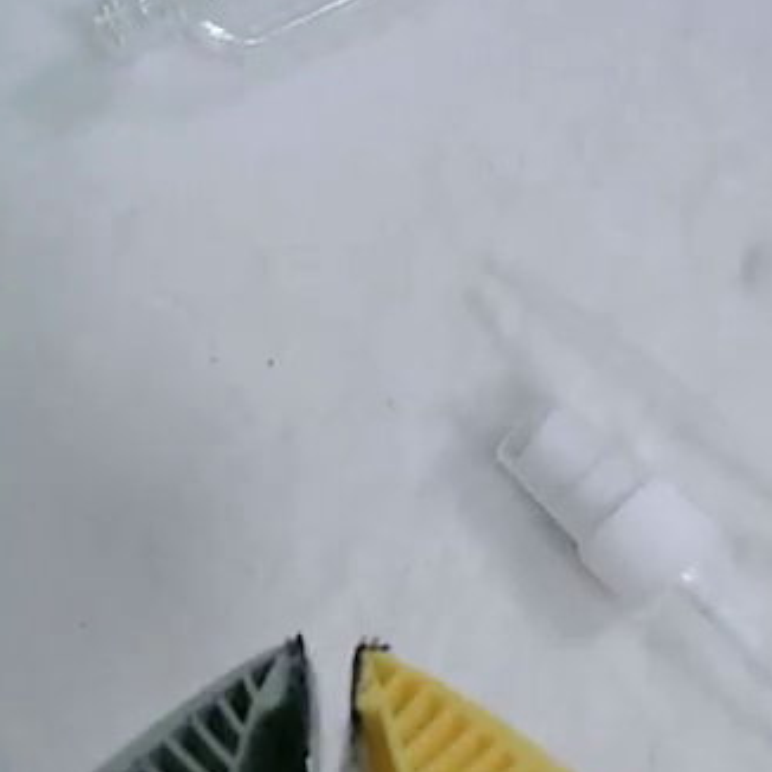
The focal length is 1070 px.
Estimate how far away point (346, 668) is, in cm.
19.6
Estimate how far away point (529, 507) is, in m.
0.200
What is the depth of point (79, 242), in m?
0.214
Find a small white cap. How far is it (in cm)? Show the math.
Location: (638, 531)
Edges: (528, 423), (684, 578)
Apparent span = √((684 − 528)² + (578 − 423)²) = 220 px
Real span ≈ 4.0 cm
Distance from the camera = focal length × real span ÷ apparent span = 1070 × 4.0 ÷ 220 = 19.5 cm
